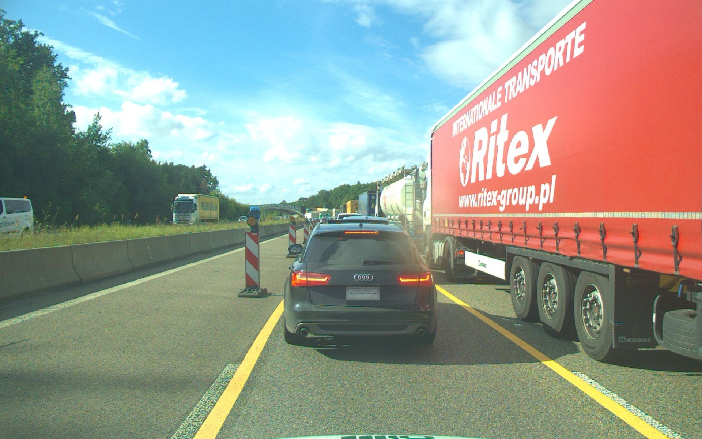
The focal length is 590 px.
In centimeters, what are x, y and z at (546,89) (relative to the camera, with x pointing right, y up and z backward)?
(258, 164, -800)

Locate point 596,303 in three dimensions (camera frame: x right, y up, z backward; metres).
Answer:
(2.68, -0.93, -6.61)

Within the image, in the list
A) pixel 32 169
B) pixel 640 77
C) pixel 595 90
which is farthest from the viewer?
pixel 32 169

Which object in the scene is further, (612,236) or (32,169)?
(32,169)

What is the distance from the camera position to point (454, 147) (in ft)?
45.9

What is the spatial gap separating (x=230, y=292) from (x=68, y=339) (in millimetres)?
4813

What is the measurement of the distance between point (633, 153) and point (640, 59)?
2.75 feet

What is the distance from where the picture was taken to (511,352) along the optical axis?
6914 mm

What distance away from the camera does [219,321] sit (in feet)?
28.9

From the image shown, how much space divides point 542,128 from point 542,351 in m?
2.93

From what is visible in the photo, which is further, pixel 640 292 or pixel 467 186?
pixel 467 186

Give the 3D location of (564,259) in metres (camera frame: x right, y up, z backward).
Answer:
(2.56, -0.51, -7.26)

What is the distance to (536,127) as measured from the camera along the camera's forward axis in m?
8.35

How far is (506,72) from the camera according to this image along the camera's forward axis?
9.81m

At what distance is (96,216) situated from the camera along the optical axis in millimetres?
68007

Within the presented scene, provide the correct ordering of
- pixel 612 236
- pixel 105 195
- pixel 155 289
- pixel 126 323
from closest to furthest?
pixel 612 236
pixel 126 323
pixel 155 289
pixel 105 195

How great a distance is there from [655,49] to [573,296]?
122 inches

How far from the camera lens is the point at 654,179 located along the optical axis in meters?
5.27

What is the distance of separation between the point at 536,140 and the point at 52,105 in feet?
185

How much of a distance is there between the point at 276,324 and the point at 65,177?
61.4 metres

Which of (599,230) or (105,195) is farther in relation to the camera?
(105,195)

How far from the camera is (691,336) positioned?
4.94 m

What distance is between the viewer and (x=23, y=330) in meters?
7.87
